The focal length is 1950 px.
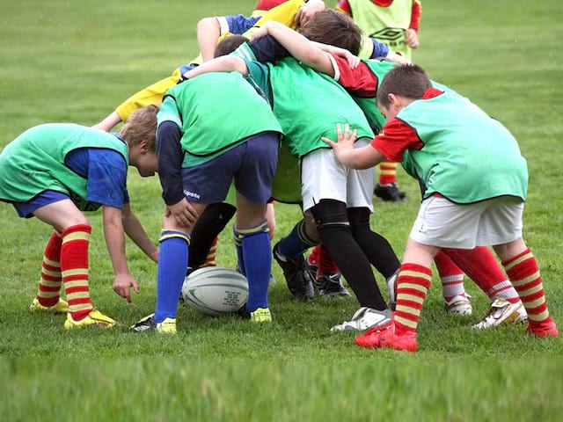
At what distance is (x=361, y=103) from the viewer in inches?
463

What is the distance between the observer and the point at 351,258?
34.2 ft

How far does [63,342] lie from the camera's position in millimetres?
9945

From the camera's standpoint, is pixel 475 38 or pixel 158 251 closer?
pixel 158 251

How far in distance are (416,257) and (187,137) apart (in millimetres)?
1449

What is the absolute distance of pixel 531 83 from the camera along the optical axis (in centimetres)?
3369

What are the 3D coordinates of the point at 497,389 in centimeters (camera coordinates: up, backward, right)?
(-63, -689, 76)

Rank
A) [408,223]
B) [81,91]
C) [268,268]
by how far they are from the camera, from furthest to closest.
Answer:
[81,91], [408,223], [268,268]

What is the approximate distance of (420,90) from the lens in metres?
10.0

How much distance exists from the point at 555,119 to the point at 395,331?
17456 mm

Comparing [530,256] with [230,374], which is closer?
[230,374]

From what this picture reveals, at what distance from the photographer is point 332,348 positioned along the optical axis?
966 centimetres

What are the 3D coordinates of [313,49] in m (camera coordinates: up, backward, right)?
(0.90, -10.92, 0.18)

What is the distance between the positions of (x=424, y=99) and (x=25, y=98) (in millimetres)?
23423

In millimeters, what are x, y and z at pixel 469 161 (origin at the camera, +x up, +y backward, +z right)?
(235, -9234, 889)

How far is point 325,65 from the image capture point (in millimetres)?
11031

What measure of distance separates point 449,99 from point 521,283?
39.6 inches

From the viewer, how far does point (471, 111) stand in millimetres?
9672

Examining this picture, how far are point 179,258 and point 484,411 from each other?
401 cm

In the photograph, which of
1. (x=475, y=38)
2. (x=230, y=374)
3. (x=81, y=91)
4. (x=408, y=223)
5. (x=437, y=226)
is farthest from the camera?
(x=475, y=38)

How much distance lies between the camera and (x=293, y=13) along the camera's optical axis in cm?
1299

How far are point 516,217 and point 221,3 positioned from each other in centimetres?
5840

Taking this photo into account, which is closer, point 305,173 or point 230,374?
point 230,374
